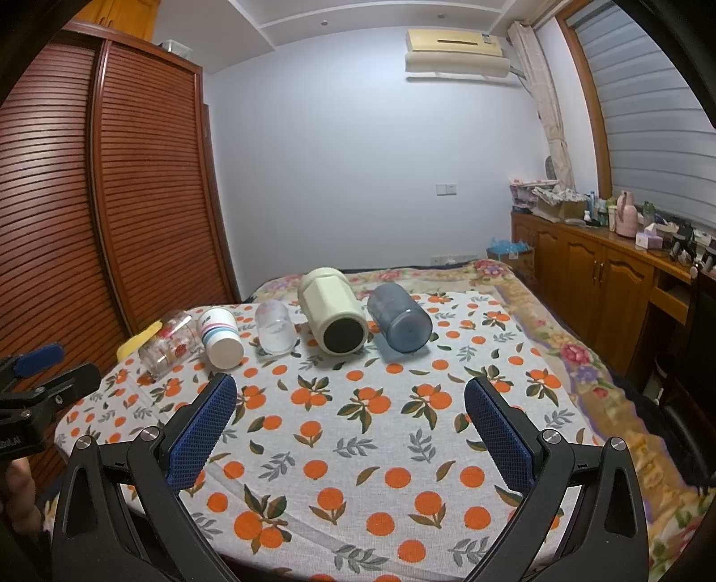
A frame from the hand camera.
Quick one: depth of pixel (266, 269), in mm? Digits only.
2479

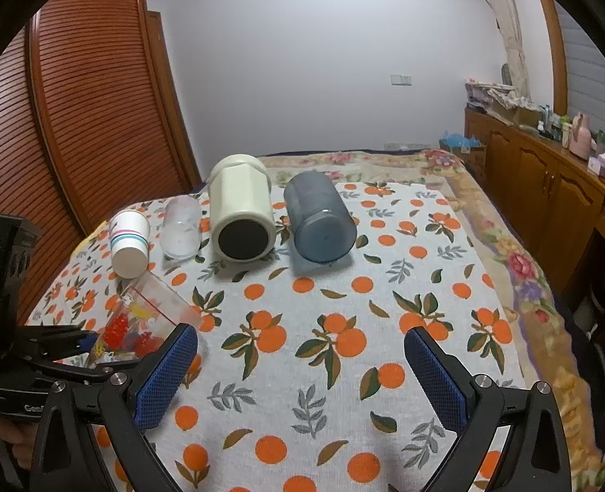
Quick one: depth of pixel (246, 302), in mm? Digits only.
233

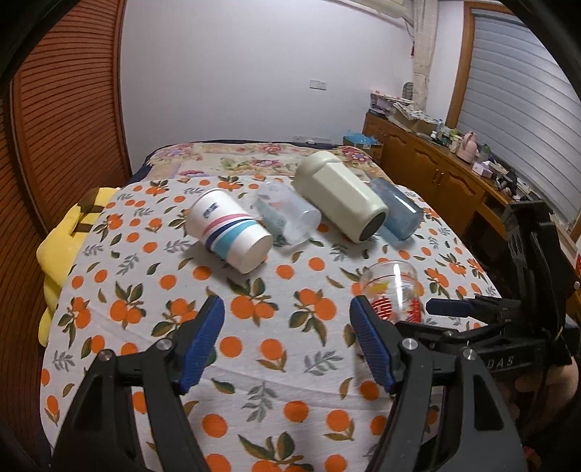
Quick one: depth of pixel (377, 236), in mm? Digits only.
339

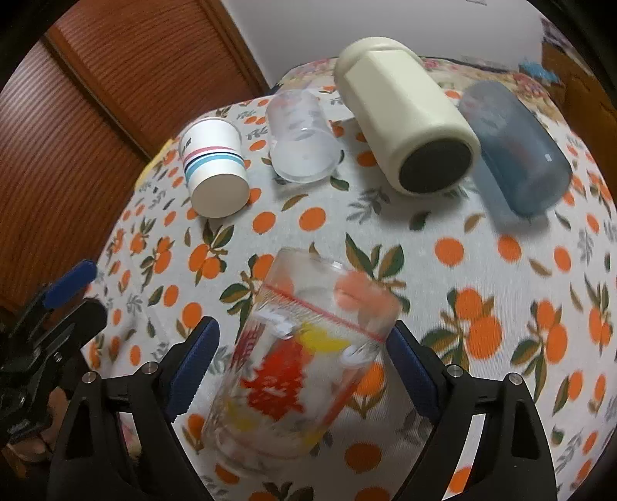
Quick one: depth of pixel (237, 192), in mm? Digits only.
190

